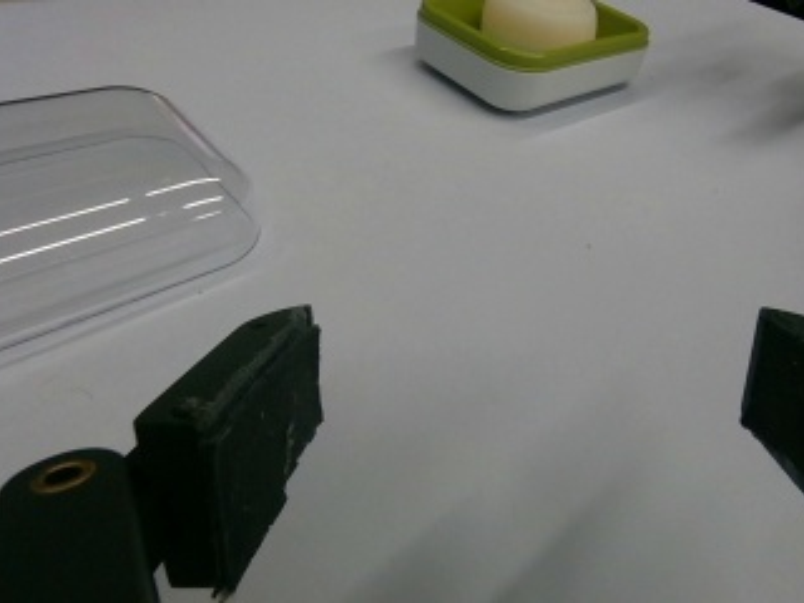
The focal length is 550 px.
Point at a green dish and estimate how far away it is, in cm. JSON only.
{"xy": [533, 61], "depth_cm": 28.1}
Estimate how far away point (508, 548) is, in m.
0.142
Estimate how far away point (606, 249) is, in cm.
23.7
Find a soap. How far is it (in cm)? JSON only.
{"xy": [538, 26], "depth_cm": 30.2}
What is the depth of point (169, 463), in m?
0.062
